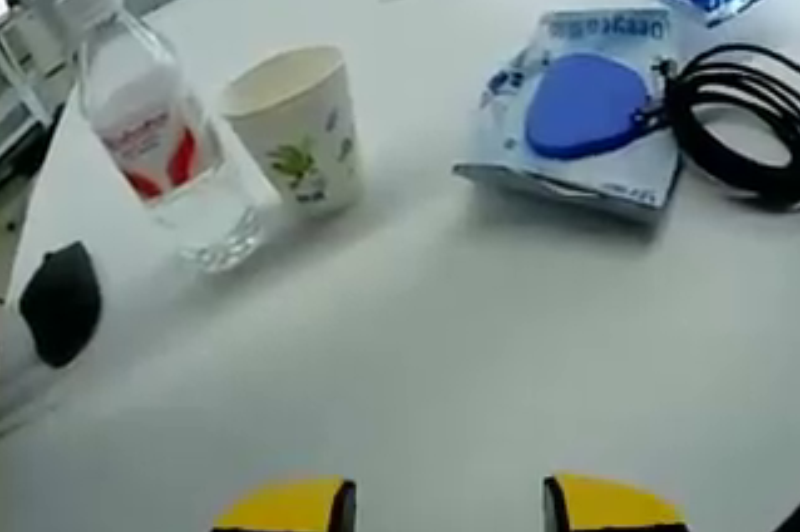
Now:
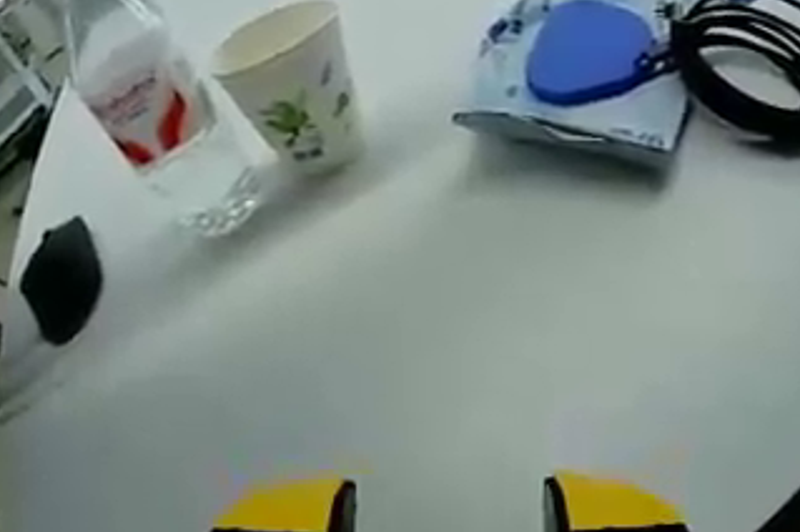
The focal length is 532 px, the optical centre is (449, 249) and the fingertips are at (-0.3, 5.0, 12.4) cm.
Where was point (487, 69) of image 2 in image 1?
[487, 120]
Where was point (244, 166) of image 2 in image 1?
[247, 205]
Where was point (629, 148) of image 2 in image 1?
[621, 204]
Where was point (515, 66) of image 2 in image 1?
[514, 119]
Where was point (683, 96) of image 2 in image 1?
[674, 153]
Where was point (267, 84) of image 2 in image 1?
[274, 127]
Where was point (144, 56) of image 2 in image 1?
[157, 92]
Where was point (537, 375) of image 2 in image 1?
[531, 414]
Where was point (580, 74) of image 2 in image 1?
[577, 128]
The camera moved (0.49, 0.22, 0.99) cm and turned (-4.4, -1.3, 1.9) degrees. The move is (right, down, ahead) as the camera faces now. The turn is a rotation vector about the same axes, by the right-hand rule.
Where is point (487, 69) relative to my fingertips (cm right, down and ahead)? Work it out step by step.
Same point in image 1: (487, 120)
Lens distortion: small
Corrected for the turn = (487, 120) rotated by (4.4, 1.3, -1.9) degrees = (495, 74)
Shift in x = 495 - 487 = 8 px, too small to triangulate
Depth by eye ~ 29.5 cm
Right of the camera ~ 2.2 cm
Down from the camera ~ -10.4 cm
From the fingertips = (right, down, depth) - fingertips = (2.2, -10.4, 29.5) - (-0.3, 5.0, 12.4) = (2.5, -15.4, 17.1) cm
Would closing now pinch that exact spot? no
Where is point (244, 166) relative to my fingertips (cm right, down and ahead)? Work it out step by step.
Same point in image 1: (247, 205)
Lens distortion: too large to triangulate
Depth by eye ~ 27.4 cm
Right of the camera ~ -11.2 cm
Down from the camera ~ -4.5 cm
From the fingertips = (right, down, depth) - fingertips = (-11.2, -4.5, 27.4) - (-0.3, 5.0, 12.4) = (-10.9, -9.5, 15.0) cm
Would closing now pinch that exact spot? no
